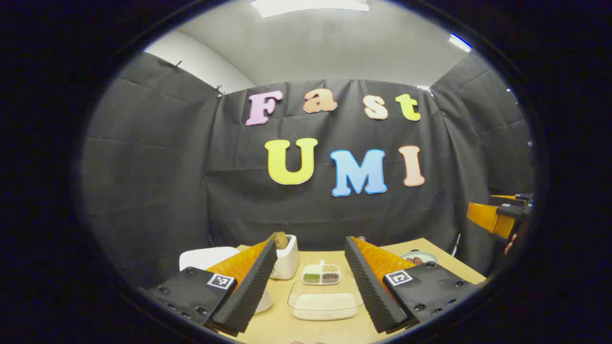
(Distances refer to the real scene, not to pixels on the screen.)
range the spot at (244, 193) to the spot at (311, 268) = 70.6 centimetres
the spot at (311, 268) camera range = 62.2 centimetres
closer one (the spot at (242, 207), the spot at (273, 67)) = The spot at (242, 207)
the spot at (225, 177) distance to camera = 101.5 centimetres
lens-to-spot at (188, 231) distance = 78.4 centimetres
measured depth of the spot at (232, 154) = 103.0 centimetres
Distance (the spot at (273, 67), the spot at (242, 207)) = 236.5 centimetres
